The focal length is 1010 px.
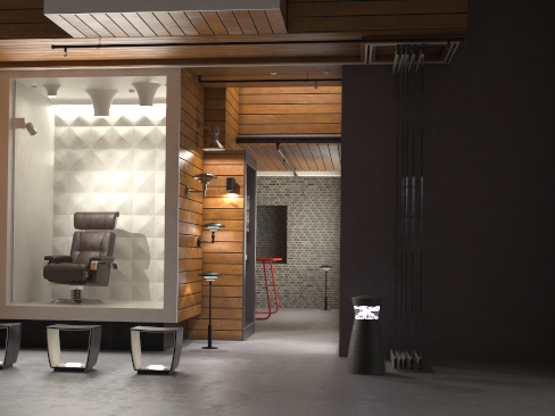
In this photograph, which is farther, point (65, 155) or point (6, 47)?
point (65, 155)

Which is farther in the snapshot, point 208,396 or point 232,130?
point 232,130

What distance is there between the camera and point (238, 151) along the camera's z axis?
12238 mm

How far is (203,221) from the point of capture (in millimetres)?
12231

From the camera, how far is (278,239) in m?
20.9

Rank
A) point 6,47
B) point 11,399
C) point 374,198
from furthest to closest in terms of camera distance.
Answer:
point 374,198, point 6,47, point 11,399

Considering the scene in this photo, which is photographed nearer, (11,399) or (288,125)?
(11,399)

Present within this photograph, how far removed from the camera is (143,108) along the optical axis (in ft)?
40.3

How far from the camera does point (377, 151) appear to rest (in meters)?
10.5

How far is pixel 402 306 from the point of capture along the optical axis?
9.27m

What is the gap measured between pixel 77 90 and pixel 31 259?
2031 mm

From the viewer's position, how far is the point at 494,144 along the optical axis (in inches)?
411

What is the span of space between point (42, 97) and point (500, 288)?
569 centimetres

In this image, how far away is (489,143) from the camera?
34.3 ft

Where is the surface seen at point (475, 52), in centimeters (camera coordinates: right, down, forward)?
(201, -158, 1050)

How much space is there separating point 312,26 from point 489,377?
3.49 m

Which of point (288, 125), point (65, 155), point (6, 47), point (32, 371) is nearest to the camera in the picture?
point (32, 371)

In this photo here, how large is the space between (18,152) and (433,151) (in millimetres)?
4494

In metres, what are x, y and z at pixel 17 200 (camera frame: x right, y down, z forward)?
(-2.88, -0.08, 10.98)

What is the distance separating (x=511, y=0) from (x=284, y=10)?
2.75m

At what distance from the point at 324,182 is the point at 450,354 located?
985cm

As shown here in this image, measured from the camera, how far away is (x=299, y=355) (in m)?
10.6

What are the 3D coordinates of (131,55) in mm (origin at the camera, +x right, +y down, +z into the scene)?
(-1488, -1557, 10213)
